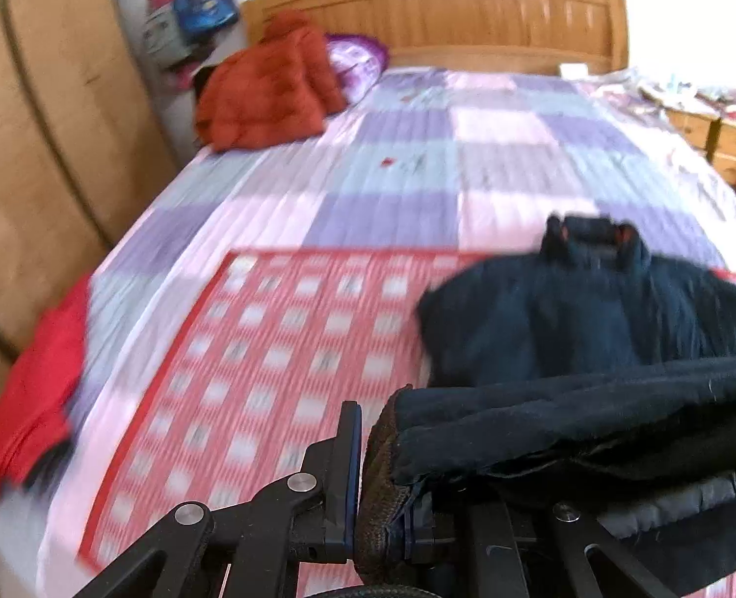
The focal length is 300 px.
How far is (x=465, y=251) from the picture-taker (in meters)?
0.568

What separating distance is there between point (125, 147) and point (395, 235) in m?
1.725

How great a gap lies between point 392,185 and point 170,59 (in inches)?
58.07

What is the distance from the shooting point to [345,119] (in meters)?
1.015

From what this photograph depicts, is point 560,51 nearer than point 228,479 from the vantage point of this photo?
No

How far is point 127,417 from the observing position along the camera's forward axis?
406 mm

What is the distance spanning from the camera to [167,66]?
3.827 ft

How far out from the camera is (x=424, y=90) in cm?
112.4

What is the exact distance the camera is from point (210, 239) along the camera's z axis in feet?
2.222

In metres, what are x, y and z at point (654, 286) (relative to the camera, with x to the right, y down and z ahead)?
(0.439, -0.023, 0.371)

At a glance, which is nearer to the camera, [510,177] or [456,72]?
[510,177]

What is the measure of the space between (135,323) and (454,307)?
57.9 cm

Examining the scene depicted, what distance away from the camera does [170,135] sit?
4.870ft

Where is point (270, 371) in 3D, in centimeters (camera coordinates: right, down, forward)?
(-13.9, 10.2, 44.9)

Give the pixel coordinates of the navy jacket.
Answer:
(584,319)

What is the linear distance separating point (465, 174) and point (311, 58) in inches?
26.70

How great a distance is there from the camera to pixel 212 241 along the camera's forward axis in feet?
2.199

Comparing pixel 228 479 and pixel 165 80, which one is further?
pixel 165 80
